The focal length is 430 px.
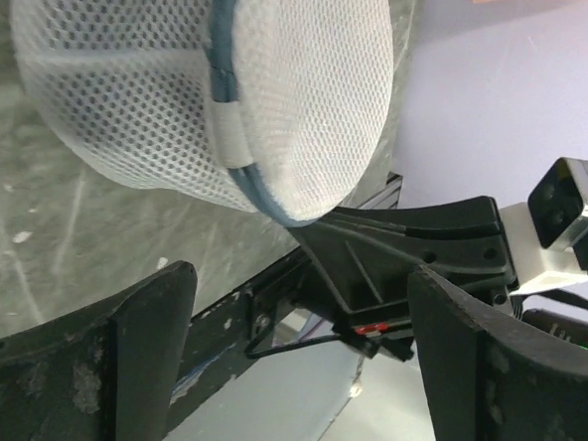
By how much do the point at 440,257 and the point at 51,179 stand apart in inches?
8.49

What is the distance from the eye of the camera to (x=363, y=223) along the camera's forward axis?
0.241 meters

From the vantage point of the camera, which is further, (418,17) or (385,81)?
(418,17)

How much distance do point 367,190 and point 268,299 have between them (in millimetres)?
241

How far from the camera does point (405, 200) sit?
2.392 ft

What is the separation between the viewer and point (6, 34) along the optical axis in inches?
7.76

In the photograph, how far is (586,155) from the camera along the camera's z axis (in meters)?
0.540

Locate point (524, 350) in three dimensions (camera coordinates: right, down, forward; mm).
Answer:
(41, 23, 73)

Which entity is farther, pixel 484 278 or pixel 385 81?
pixel 385 81

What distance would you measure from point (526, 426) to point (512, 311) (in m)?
0.182

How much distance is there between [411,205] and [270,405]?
39.0 cm

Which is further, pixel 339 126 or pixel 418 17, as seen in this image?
pixel 418 17

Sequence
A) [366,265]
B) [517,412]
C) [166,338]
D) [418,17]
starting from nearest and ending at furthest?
[517,412] → [166,338] → [366,265] → [418,17]

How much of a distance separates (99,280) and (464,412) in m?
0.257

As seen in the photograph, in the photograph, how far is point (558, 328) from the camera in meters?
0.258

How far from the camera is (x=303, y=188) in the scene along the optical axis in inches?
7.64

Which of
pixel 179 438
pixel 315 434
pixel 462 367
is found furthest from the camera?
pixel 315 434

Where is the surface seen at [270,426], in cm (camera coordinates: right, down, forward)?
(-3.4, 30.5, 63.4)

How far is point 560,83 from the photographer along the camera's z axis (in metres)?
0.529

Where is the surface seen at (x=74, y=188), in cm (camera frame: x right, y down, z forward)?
(-12.4, -1.8, 25.0)

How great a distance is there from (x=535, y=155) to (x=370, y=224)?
1.499 feet

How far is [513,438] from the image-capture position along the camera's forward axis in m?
0.069

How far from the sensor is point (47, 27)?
0.149 m
